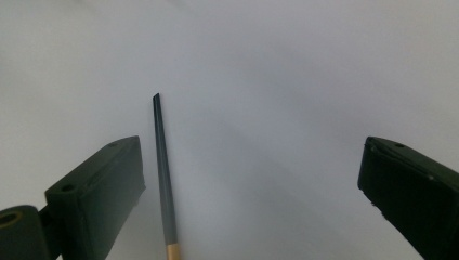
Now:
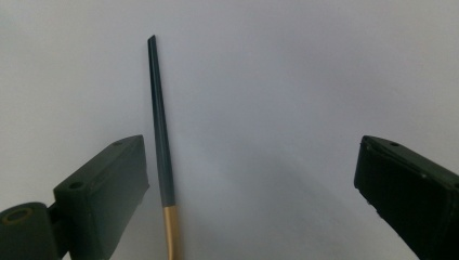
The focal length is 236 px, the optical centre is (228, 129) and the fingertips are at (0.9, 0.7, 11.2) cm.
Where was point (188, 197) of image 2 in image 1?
[190, 234]
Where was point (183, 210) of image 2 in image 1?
[185, 248]
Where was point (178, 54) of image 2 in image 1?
[179, 107]
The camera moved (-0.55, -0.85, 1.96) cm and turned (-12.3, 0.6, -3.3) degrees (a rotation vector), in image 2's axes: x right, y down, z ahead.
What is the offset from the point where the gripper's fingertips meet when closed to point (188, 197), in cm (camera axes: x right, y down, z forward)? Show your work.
Match in image 1: (190, 234)
Lens distortion: small
With the camera's turn undone = (190, 234) rotated by (12.3, -0.6, 3.3) degrees = (186, 176)
Parallax in y = 176 - 197 = -21 px
Pixels from centre = 176 - 129 = 47 px
Depth = (focal length * move down - pixels from centre * move ahead) / parallax = (236 * (-0.85) - 47 * 1.96) / (-21) = (-200.6 - 92.12) / (-21) = -292.72 / (-21) = 13.9 cm
Right of the camera = (x - centre x) * depth / focal length = (188 - 228) * 13.9 / 236 = -2.4 cm
Down from the camera = (y - centre y) * depth / focal length = (197 - 129) * 13.9 / 236 = 4.0 cm
From the fingertips = (right, down, depth) - fingertips = (-2.4, 4.0, 13.9) - (0.9, 0.7, 11.2) = (-3.3, 3.3, 2.7) cm
Between the fingers? no
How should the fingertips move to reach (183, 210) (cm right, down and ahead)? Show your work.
Match in image 1: (185, 248)
Lens distortion: small
With the camera's turn undone = (185, 248) rotated by (12.3, -0.6, 3.3) degrees = (181, 188)
Parallax in y = 188 - 210 = -22 px
Pixels from centre = 188 - 129 = 59 px
Depth = (focal length * move down - pixels from centre * move ahead) / parallax = (236 * (-0.85) - 59 * 1.96) / (-22) = (-200.6 - 115.64) / (-22) = -316.24 / (-22) = 14.4 cm
Right of the camera = (x - centre x) * depth / focal length = (183 - 228) * 14.4 / 236 = -2.7 cm
Down from the camera = (y - centre y) * depth / focal length = (210 - 129) * 14.4 / 236 = 4.9 cm
From the fingertips = (right, down, depth) - fingertips = (-2.7, 4.9, 14.4) - (0.9, 0.7, 11.2) = (-3.6, 4.2, 3.2) cm
Between the fingers? no
